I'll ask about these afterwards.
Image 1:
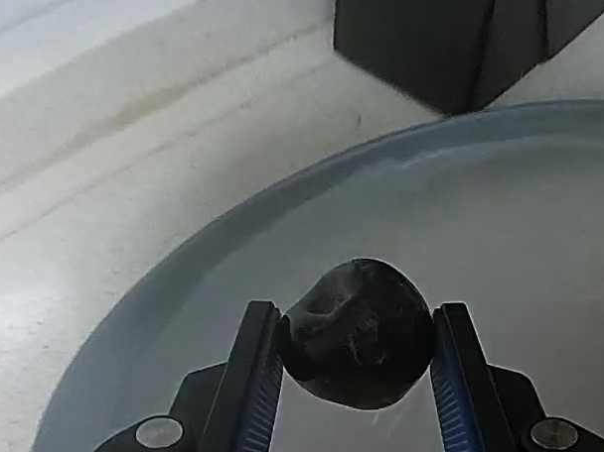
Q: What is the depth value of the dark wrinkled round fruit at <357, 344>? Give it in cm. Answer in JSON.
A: {"estimate_cm": 10.6}
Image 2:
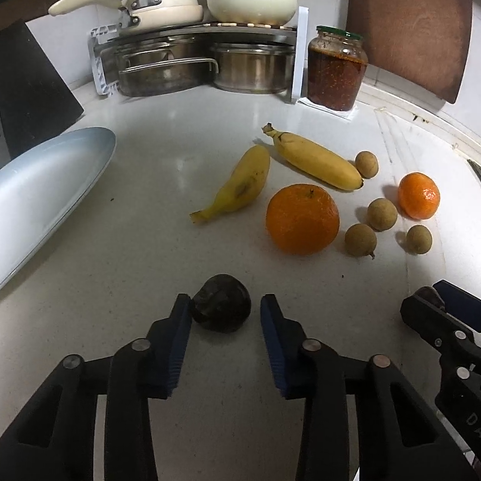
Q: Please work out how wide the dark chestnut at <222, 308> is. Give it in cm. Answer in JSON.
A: {"estimate_cm": 2.7}
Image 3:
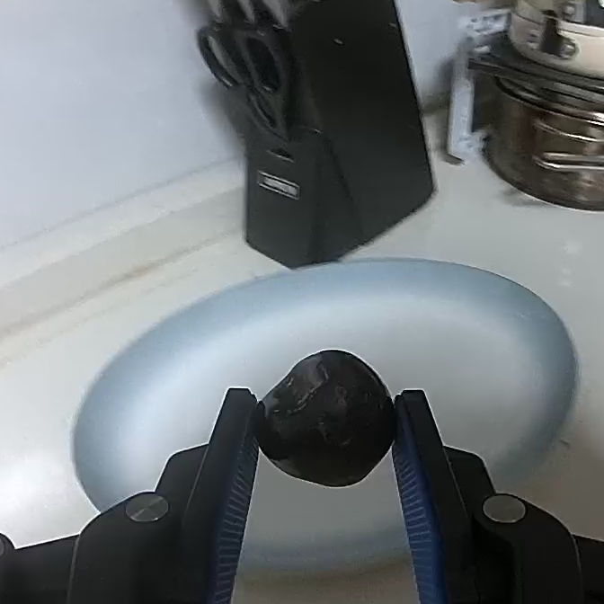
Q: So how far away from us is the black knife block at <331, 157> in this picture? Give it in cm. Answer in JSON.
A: {"estimate_cm": 39.4}
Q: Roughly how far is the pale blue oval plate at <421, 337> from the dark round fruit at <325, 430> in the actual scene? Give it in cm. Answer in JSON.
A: {"estimate_cm": 26.9}
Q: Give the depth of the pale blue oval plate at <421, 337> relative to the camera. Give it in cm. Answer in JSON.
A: {"estimate_cm": 36.8}
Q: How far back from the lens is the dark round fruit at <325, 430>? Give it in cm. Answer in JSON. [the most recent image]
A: {"estimate_cm": 10.8}
